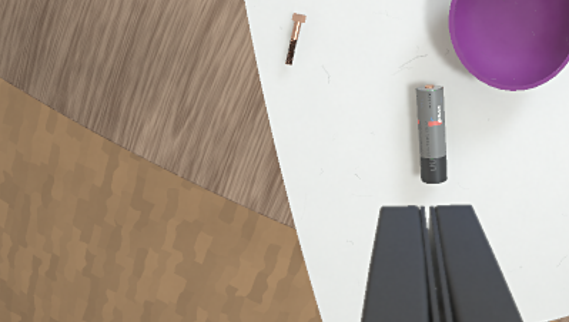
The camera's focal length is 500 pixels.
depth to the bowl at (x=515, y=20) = 29.4 cm
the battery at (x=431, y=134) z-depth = 31.3 cm
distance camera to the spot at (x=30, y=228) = 152.6 cm
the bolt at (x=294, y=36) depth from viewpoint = 31.7 cm
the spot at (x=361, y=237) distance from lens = 36.5 cm
